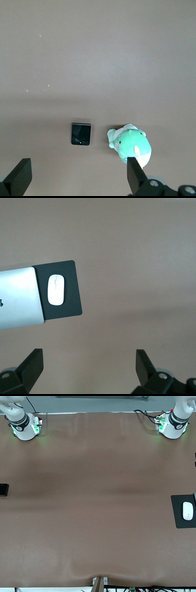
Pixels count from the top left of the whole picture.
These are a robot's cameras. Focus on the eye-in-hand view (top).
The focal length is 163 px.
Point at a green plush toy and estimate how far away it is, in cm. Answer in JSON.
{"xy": [131, 144], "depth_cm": 44.8}
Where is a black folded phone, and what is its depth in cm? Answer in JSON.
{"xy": [80, 133], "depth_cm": 61.0}
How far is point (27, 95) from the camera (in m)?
0.599
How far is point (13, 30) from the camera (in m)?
0.566
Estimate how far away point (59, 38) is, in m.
0.573
